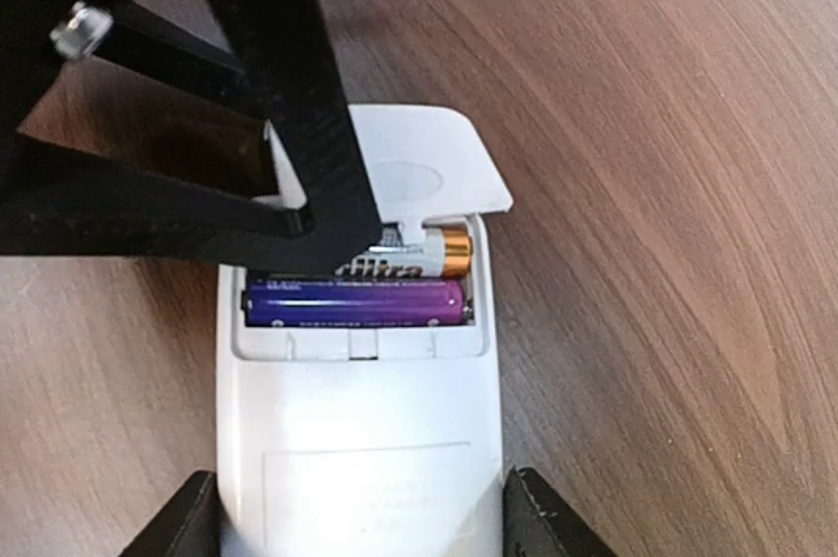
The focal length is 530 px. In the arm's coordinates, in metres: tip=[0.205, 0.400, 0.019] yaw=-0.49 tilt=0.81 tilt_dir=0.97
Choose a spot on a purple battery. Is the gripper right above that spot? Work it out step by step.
Purple battery: at (356, 302)
Spot straight below the gripper: (364, 501)
Offset right in the picture ≈ -0.002 m
Offset up in the picture ≈ 0.038 m
Picture right, in the arm's axes = (cos(yaw), sin(yaw)) = (cos(-0.49), sin(-0.49)) = (0.882, -0.471)
Picture up, in the arm's axes = (-sin(yaw), cos(yaw)) = (0.471, 0.882)
Move = offset right * picture right + offset up * picture up = -0.002 * (0.882, -0.471) + 0.038 * (0.471, 0.882) = (0.016, 0.034) m
New position = tip + move = (0.205, 0.400) + (0.016, 0.034) = (0.221, 0.434) m
Distance to move = sqrt(0.016^2 + 0.034^2) = 0.038 m
Lined up (within 0.02 m)? 0.038 >= 0.02, so no
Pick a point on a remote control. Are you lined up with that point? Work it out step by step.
Remote control: at (356, 457)
Spot straight below the gripper: (364, 501)
Offset right in the picture ≈ -0.002 m
Offset up in the picture ≈ 0.009 m
Picture right, in the arm's axes = (cos(yaw), sin(yaw)) = (cos(-0.49), sin(-0.49)) = (0.882, -0.471)
Picture up, in the arm's axes = (-sin(yaw), cos(yaw)) = (0.471, 0.882)
Move = offset right * picture right + offset up * picture up = -0.002 * (0.882, -0.471) + 0.009 * (0.471, 0.882) = (0.002, 0.009) m
New position = tip + move = (0.205, 0.400) + (0.002, 0.009) = (0.207, 0.409) m
Distance to move = sqrt(0.002^2 + 0.009^2) = 0.009 m
Lined up (within 0.02 m)? 0.009 < 0.02, so yes
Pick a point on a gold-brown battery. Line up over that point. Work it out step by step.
Gold-brown battery: at (442, 249)
Spot straight below the gripper: (364, 501)
Offset right in the picture ≈ 0.015 m
Offset up in the picture ≈ 0.049 m
Picture right, in the arm's axes = (cos(yaw), sin(yaw)) = (cos(-0.49), sin(-0.49)) = (0.882, -0.471)
Picture up, in the arm's axes = (-sin(yaw), cos(yaw)) = (0.471, 0.882)
Move = offset right * picture right + offset up * picture up = 0.015 * (0.882, -0.471) + 0.049 * (0.471, 0.882) = (0.036, 0.036) m
New position = tip + move = (0.205, 0.400) + (0.036, 0.036) = (0.241, 0.436) m
Distance to move = sqrt(0.036^2 + 0.036^2) = 0.051 m
Lined up before the move (within 0.02 m)? 0.051 >= 0.02, so no
